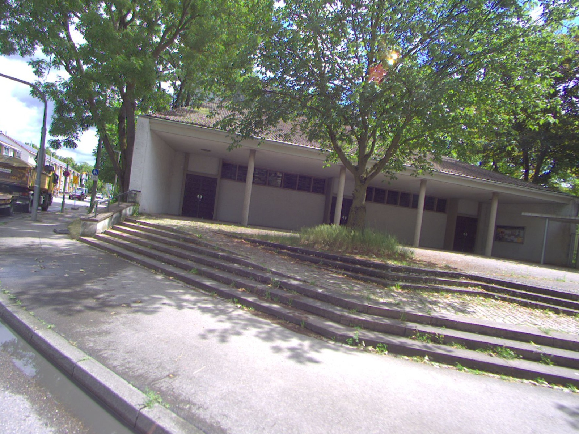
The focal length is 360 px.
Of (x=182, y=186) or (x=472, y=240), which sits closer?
(x=182, y=186)

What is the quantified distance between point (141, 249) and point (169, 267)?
1965 millimetres

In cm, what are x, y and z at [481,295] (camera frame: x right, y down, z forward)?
(386, 153, 730)

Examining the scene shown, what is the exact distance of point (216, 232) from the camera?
1183 centimetres

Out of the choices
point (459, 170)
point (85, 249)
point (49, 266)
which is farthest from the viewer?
point (459, 170)

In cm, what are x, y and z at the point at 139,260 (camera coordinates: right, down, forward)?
(-343, 97, 800)

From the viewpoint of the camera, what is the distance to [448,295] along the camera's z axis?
22.8ft

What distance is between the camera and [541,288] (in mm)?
7437

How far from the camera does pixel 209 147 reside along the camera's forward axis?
1772 centimetres

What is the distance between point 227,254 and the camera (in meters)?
8.21

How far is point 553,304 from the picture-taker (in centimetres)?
689

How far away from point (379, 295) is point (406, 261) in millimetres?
3779

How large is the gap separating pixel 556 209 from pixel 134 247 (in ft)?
78.2

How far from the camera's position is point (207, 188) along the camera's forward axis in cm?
2083

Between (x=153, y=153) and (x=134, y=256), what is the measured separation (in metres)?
9.13

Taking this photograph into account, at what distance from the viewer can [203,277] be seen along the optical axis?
684 cm

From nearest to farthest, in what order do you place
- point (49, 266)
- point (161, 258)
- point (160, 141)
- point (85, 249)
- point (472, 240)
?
1. point (49, 266)
2. point (161, 258)
3. point (85, 249)
4. point (160, 141)
5. point (472, 240)

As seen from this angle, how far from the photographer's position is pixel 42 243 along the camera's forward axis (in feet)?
30.7

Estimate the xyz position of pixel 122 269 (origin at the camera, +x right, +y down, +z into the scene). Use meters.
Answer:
(-3.42, 1.04, 7.15)

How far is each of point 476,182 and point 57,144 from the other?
66.6 ft

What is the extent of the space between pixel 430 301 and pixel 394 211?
19.4 meters

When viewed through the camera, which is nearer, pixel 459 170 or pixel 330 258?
pixel 330 258

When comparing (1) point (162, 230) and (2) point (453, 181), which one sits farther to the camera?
(2) point (453, 181)
